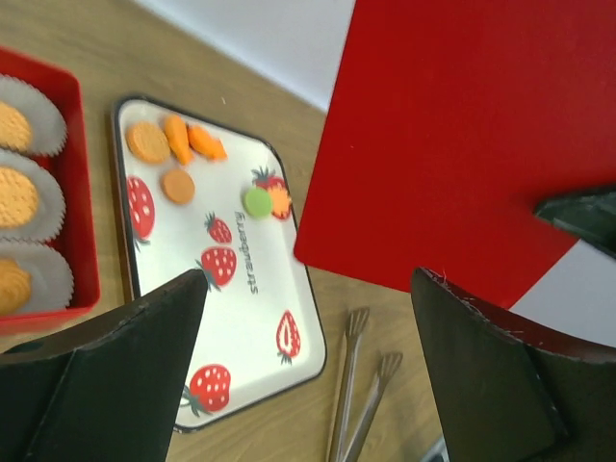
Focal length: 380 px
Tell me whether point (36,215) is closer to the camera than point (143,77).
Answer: yes
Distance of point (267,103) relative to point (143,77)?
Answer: 9.4 inches
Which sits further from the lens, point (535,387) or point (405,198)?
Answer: point (405,198)
